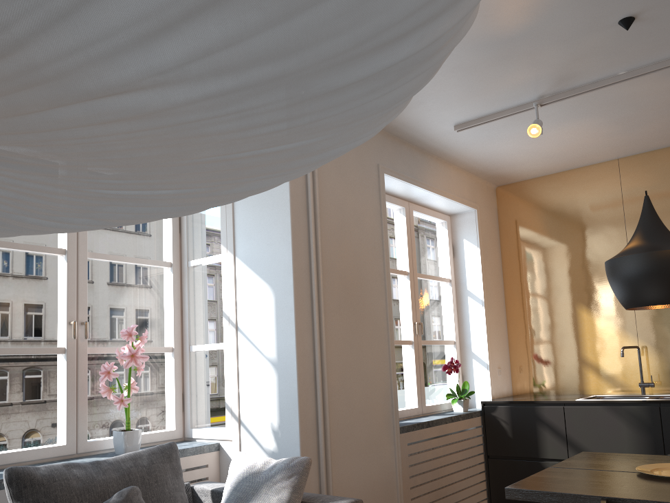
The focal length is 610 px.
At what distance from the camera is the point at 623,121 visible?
4.25 meters

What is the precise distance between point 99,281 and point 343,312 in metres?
50.4

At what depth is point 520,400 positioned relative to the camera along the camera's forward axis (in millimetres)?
4590

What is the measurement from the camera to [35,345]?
47.2 metres

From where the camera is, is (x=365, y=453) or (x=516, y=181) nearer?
(x=365, y=453)

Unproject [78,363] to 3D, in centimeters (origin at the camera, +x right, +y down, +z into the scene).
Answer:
(-137, 60, 322)

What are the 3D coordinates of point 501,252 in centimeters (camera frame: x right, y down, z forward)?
(152, 1, 556)

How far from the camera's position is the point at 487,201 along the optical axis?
5483 millimetres

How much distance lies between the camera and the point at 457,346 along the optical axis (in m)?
5.13

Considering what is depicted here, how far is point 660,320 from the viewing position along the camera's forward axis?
4.68 meters

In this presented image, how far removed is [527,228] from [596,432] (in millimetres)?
1922

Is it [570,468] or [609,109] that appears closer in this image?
[570,468]

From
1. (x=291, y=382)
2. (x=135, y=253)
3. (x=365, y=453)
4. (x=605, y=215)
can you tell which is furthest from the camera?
(x=135, y=253)

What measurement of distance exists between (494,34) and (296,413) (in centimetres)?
215

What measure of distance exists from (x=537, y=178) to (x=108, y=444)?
410 centimetres

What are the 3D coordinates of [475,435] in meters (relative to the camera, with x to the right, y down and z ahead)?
(1.09, 1.43, 4.63)

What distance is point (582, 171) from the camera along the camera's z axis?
520 centimetres

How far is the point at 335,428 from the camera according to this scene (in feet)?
11.0

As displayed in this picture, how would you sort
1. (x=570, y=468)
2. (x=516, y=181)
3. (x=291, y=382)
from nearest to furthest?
(x=570, y=468)
(x=291, y=382)
(x=516, y=181)

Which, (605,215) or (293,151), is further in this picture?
(605,215)

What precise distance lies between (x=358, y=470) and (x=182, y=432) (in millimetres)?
1104

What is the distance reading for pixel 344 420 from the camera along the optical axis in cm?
342

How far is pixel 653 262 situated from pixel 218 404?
5446 centimetres
